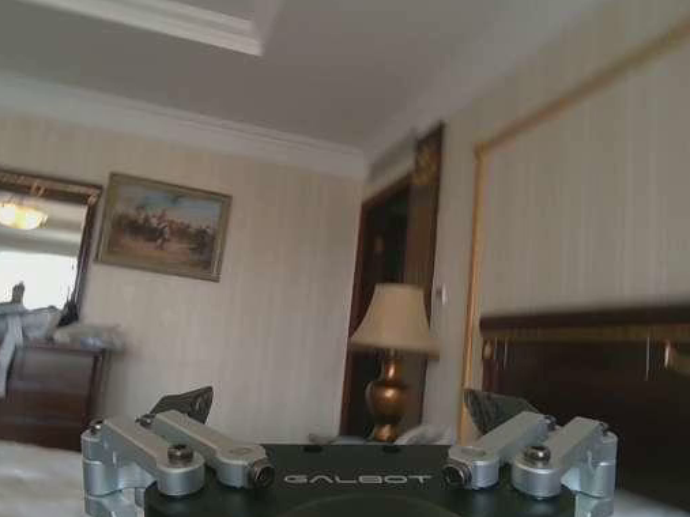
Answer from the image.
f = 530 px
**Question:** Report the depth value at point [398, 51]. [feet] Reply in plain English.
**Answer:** 9.0 feet.

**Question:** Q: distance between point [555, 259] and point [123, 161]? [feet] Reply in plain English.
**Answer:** Approximately 9.2 feet.

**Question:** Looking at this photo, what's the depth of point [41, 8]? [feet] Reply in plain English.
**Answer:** I'd say 8.4 feet.

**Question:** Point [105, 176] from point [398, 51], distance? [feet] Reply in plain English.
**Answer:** Roughly 6.7 feet in a straight line.

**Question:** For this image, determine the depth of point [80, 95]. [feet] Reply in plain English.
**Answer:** The depth is 11.3 feet.

